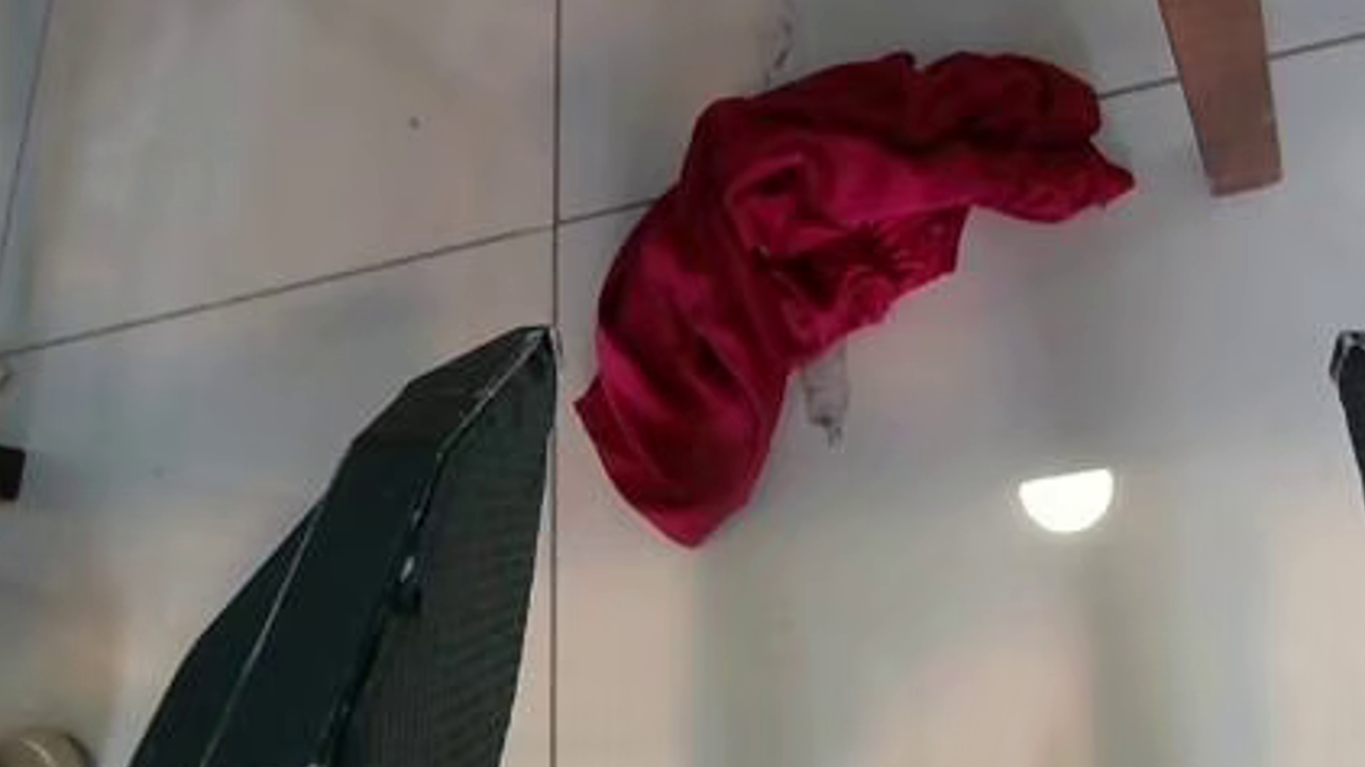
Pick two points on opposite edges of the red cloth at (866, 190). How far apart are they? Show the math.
Real size ≈ 37.9 cm
Edges: (586, 423), (1027, 58)
Size in pixels = √((1027 - 586)² + (423 - 58)²) = 572 px
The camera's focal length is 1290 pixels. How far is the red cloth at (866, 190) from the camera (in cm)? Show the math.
Distance = focal length · real size / size in pixels = 1290 · 37.9 / 572 = 85.5 cm
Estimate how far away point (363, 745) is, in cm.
7.0
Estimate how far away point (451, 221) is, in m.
0.986
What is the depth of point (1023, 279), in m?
0.809
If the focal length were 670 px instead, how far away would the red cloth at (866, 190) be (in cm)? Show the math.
Distance = focal length · real size / size in pixels = 670 · 37.9 / 572 = 44.4 cm
